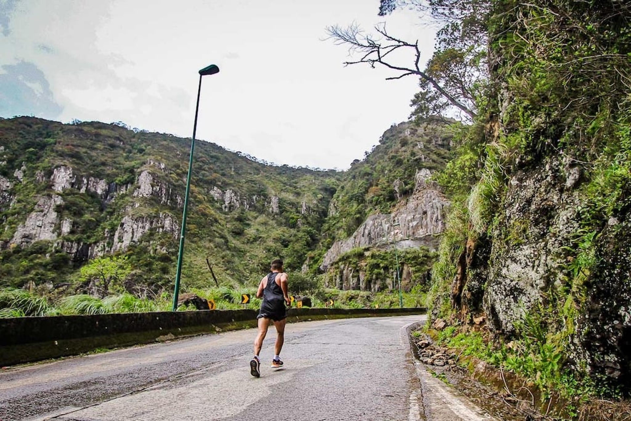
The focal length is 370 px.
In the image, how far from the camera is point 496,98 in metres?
8.55

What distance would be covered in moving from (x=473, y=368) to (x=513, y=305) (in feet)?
3.77

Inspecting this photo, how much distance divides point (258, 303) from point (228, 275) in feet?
151

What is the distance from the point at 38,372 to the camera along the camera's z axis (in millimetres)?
5594

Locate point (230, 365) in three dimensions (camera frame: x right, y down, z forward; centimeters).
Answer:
(-136, 248, 596)

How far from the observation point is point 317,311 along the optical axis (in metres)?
22.5

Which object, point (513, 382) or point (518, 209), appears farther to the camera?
point (518, 209)

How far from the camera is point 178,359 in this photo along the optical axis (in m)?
6.71

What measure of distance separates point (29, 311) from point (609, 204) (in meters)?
10.9

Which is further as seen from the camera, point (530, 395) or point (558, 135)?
point (558, 135)

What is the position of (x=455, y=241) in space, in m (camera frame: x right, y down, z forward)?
(3.45, 0.77, 9.19)

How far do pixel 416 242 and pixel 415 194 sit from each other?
12241 mm

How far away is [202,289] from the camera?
2052cm

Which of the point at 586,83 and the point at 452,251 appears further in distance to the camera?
the point at 452,251

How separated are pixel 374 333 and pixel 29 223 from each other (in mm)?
75055

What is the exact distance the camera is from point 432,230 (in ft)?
226

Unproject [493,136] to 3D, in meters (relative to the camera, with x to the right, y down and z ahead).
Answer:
(3.95, -1.65, 8.29)

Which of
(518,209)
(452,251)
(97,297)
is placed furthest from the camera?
(97,297)

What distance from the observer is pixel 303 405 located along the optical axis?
142 inches

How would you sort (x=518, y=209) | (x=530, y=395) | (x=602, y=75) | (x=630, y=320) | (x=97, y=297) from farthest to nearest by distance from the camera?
(x=97, y=297) → (x=518, y=209) → (x=602, y=75) → (x=530, y=395) → (x=630, y=320)

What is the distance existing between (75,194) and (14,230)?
44.8 ft

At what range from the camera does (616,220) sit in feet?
10.4

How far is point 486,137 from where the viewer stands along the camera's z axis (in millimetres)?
8805
